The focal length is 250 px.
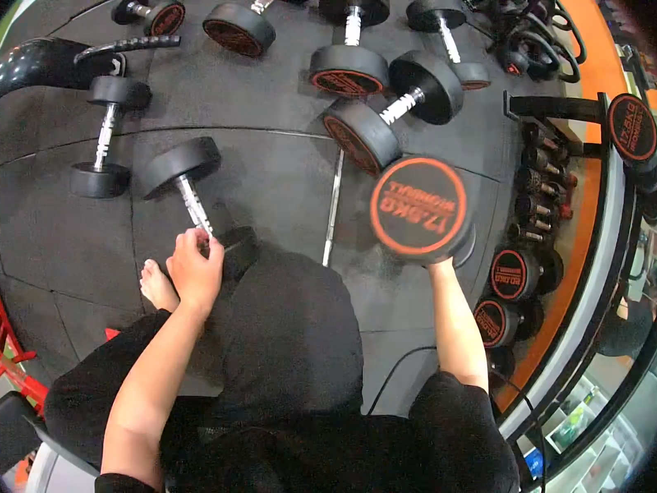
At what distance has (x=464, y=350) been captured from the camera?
1.171 feet

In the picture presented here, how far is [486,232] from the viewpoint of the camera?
0.681 m

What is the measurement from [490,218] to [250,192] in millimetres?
688

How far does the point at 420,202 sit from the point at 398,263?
1.039 feet

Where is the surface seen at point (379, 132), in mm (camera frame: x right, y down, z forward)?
(85, -184, 373)

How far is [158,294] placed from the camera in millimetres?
515

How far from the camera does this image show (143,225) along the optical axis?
506 millimetres

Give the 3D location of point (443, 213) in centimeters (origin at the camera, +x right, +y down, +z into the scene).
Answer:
(16.6, -4.6, 33.3)

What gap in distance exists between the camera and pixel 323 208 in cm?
56.1

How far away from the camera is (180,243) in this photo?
1.269 ft

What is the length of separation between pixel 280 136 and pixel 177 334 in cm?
44.3

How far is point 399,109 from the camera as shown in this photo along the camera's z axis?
432 mm

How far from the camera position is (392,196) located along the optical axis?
38.3cm

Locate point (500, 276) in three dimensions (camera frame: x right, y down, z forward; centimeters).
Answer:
(56.6, 9.5, 68.6)

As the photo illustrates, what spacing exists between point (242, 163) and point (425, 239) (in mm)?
409

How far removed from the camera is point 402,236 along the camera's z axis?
0.363m
